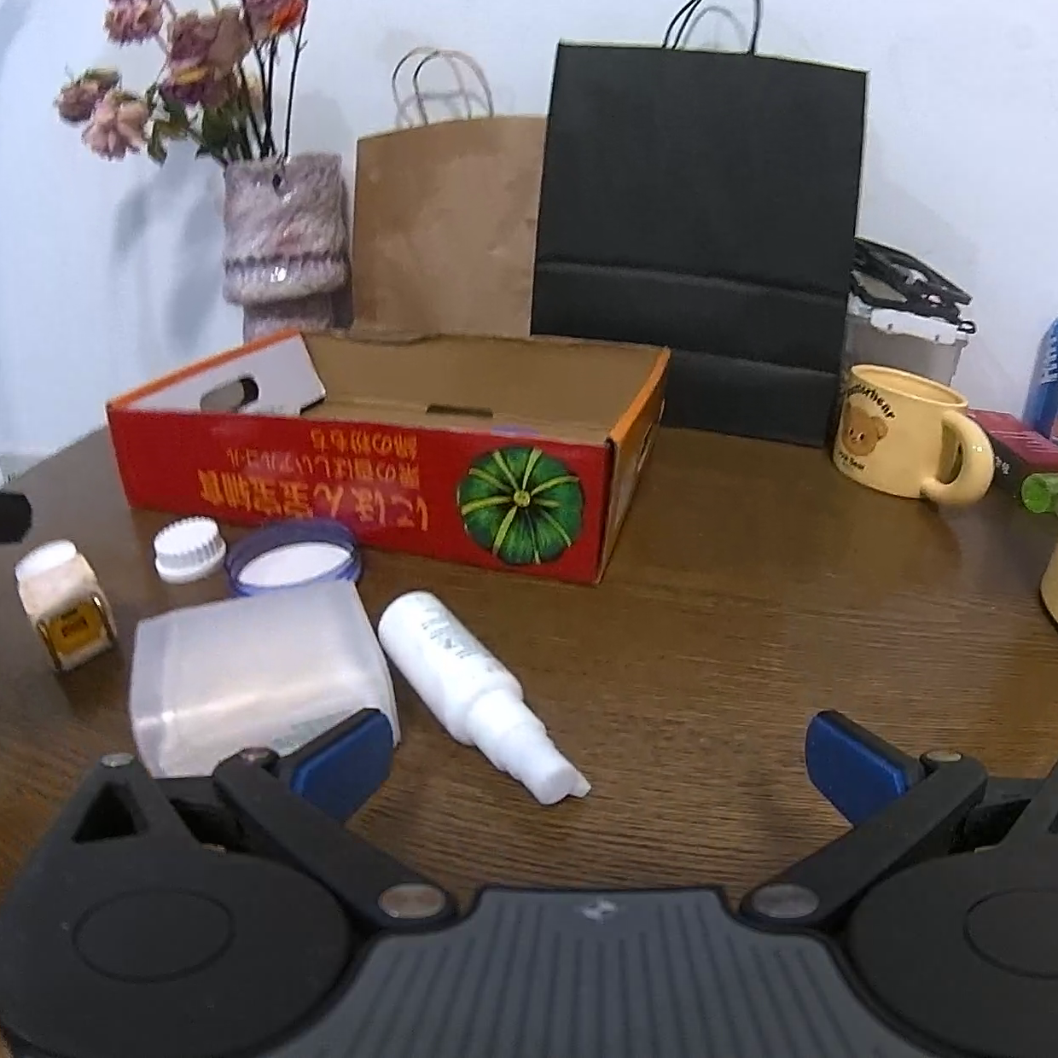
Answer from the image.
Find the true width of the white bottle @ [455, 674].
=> around 1.1 inches
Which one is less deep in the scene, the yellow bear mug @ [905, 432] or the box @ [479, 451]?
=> the box
